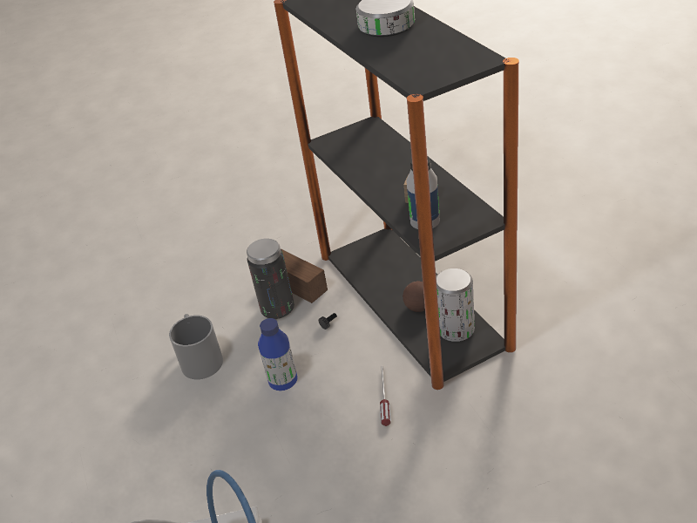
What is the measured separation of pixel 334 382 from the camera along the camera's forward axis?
1.429 meters

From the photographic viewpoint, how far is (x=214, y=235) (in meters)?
1.801

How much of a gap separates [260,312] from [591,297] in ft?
2.038

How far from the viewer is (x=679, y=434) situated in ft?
4.134

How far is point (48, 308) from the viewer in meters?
1.681

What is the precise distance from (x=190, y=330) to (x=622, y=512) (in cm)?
78.9

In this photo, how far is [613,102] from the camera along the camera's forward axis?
2.020m

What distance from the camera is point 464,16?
98.54 inches

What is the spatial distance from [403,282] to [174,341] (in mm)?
448

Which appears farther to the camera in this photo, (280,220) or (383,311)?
(280,220)

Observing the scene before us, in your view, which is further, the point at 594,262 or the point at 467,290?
the point at 594,262

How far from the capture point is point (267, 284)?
4.945 ft

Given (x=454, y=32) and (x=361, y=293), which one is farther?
(x=361, y=293)

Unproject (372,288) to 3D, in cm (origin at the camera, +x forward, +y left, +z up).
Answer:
(159.1, -4.7, -5.2)

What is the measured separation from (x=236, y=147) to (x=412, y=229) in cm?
91.9

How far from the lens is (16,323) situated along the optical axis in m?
1.655

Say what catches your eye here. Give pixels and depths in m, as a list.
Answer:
- can (456, 304): 1.391 m
- jar (270, 278): 1.499 m
- ball (414, 296): 1.488 m
- bottle (276, 356): 1.375 m

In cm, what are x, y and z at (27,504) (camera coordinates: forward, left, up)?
(131.1, 51.4, -38.8)
